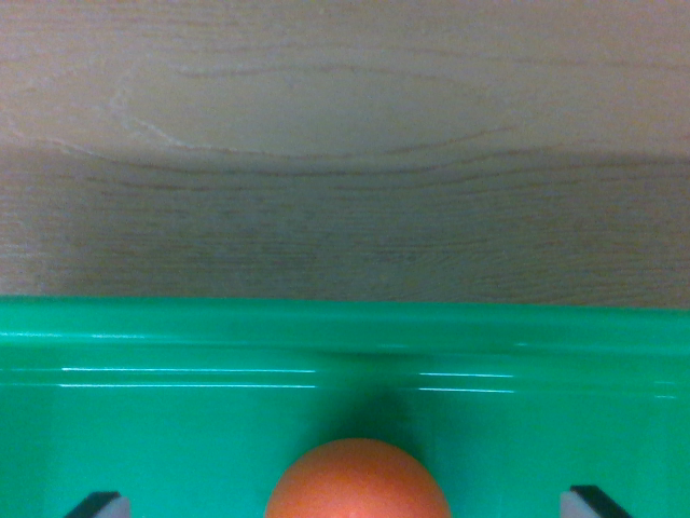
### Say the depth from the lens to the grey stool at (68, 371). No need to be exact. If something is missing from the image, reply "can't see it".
can't see it

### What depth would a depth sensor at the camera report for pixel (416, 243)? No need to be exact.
12 inches.

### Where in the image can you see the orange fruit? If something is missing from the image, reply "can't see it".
(358, 484)

